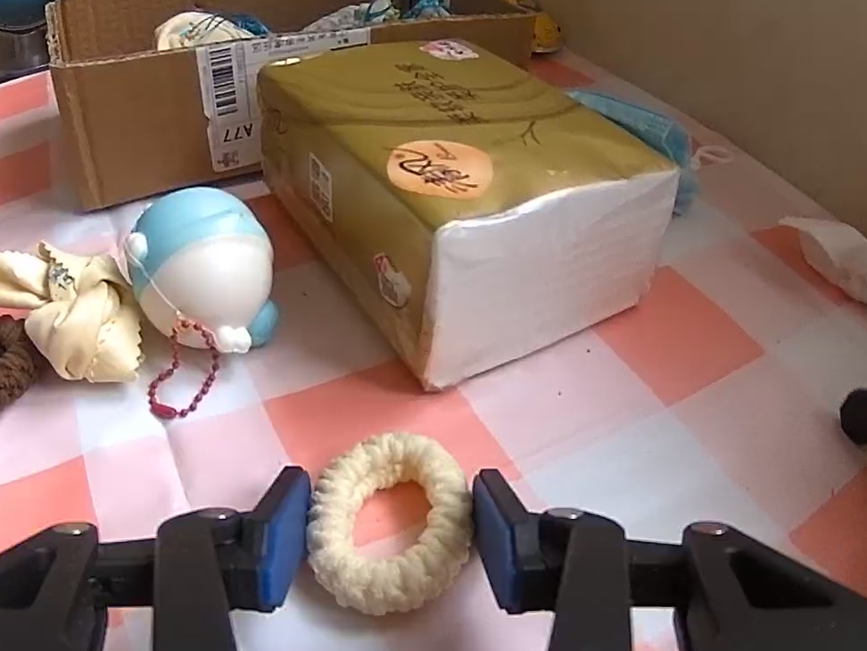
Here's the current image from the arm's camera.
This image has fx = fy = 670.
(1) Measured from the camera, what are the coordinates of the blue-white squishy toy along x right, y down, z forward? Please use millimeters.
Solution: [-54, -16, 185]
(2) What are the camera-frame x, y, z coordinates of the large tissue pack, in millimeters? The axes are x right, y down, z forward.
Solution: [16, -35, 171]
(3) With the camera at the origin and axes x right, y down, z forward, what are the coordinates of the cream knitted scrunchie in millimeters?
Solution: [-1, 48, 157]
